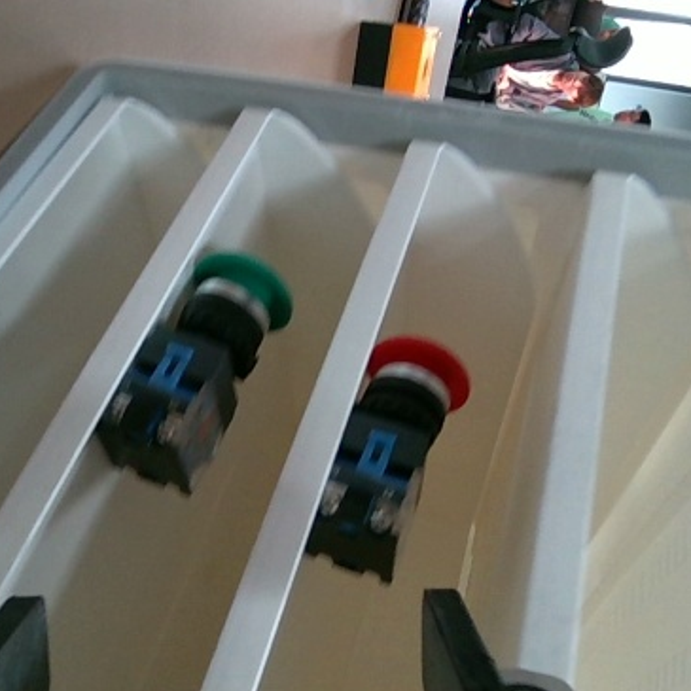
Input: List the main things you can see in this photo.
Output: A divided white tray with a grey rim, a green push button, a red push button, dark gripper fingers, and people in the background.
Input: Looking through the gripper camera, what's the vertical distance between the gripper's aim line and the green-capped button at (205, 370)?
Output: 4.7 cm up
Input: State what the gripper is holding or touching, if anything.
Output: Nothing; it looks empty.
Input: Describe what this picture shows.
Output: A gripper's camera looks at a white tray with slanted dividers, where a green-capped and a red-capped push button lie in separate compartments, with people visible in the background.
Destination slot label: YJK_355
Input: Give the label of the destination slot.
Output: YJK_355
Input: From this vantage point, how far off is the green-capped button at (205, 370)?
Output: 22.6 cm
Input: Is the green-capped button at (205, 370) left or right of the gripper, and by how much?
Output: 1.4 cm left
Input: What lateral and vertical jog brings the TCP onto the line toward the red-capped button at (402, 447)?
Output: 4.8 cm right, 2.2 cm up
